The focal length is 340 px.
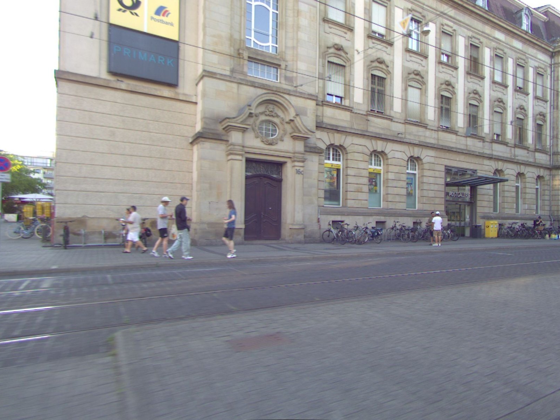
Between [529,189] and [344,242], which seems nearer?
[344,242]

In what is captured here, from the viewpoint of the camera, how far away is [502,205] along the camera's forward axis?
28.6 m

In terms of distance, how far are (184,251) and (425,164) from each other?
19.4m

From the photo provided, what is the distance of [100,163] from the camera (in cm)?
1520

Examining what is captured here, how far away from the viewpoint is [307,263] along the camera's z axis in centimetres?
1028

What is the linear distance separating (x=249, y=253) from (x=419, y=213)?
51.9 feet

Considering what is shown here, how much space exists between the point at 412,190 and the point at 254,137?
13.2 metres

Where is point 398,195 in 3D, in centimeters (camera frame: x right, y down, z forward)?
(789, -91, 2268)

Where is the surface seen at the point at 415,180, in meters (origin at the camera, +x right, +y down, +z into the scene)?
(9.64, -2.04, 24.11)

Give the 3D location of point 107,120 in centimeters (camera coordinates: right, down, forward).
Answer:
(-752, -376, 1532)

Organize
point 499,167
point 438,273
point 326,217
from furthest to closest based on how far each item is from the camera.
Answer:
1. point 499,167
2. point 326,217
3. point 438,273

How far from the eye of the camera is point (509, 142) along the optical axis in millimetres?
29097

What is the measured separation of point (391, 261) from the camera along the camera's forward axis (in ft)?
34.9

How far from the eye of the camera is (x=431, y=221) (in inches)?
710

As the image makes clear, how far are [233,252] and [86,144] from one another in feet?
28.8

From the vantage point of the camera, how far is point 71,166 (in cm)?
1467

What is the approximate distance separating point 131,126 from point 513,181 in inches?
1231

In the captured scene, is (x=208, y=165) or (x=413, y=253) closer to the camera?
(x=413, y=253)

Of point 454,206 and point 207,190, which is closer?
point 207,190

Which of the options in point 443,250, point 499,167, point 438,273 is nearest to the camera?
point 438,273

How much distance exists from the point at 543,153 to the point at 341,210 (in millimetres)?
25002

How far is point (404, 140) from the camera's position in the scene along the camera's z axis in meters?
22.7

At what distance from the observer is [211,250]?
42.2 feet
